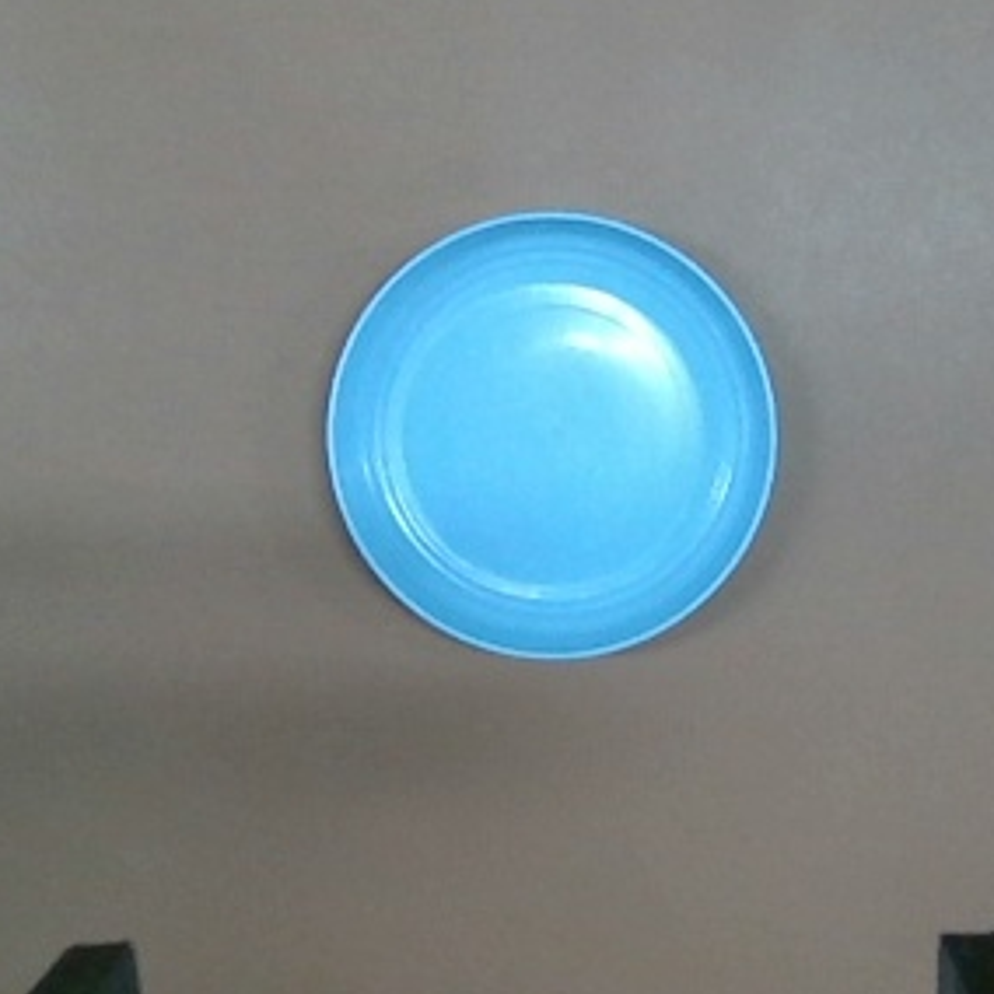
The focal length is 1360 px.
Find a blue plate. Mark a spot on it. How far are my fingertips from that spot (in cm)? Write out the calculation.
Where the fingertips would meet: at (545, 957), depth ≈ 16.4 cm
Blue plate: at (551, 435), depth ≈ 61.5 cm
Ahead = object depth - fingertip depth = 61.5 - 16.4 = 45.1 cm
Right of the fingertips ≈ -2.7 cm
Down from the fingertips ≈ -7.3 cm
Total distance = sqrt(ahead^2 + right^2 + down^2) = sqrt(45.1^2 + (-2.7)^2 + (-7.3)^2) = 45.8 cm
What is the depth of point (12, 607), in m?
0.630
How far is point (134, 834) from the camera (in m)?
0.639
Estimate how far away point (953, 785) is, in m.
0.634
